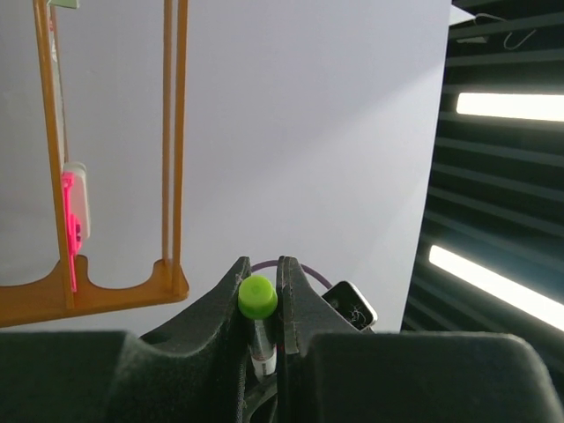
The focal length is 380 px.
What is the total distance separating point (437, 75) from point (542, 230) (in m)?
1.98

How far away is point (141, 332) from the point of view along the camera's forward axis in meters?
0.75

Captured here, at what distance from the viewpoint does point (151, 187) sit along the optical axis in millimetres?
693

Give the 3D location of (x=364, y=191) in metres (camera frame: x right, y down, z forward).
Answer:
(0.193, -0.046, 0.894)

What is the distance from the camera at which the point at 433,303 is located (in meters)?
3.15

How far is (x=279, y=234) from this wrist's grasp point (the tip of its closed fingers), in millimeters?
681

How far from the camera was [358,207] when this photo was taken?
0.90 metres

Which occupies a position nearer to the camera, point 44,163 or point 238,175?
point 44,163

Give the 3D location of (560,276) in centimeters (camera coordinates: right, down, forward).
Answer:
(167.9, 39.1, 227.0)

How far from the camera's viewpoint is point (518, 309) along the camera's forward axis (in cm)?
250.2

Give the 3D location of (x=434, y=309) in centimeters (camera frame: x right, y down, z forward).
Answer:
(126.0, 80.9, 311.9)

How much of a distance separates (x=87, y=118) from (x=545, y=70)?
256.0 cm

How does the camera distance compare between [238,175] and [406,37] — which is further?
[406,37]

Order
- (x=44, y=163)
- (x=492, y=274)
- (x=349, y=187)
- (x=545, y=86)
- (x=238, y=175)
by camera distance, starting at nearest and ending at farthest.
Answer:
(x=44, y=163), (x=238, y=175), (x=349, y=187), (x=545, y=86), (x=492, y=274)

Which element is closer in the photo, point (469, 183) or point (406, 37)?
point (406, 37)

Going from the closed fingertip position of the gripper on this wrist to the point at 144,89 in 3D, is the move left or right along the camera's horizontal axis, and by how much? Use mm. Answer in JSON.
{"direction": "left", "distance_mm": 226}

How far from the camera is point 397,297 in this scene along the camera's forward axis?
1.04m

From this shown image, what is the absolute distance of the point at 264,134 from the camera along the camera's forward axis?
0.76 m

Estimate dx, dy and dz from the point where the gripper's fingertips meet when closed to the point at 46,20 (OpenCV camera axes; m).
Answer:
(-0.224, -0.207, 0.225)

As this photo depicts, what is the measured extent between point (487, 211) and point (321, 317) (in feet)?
9.88

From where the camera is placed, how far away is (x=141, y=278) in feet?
2.39

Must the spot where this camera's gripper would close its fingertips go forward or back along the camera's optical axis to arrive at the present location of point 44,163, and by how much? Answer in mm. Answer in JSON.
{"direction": "forward", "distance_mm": 458}

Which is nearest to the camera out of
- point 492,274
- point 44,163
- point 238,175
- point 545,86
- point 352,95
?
point 44,163

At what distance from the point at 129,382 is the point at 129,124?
0.68 metres

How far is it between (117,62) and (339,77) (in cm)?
42.5

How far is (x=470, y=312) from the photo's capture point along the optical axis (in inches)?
113.63

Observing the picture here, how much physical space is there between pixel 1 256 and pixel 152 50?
42.0 centimetres
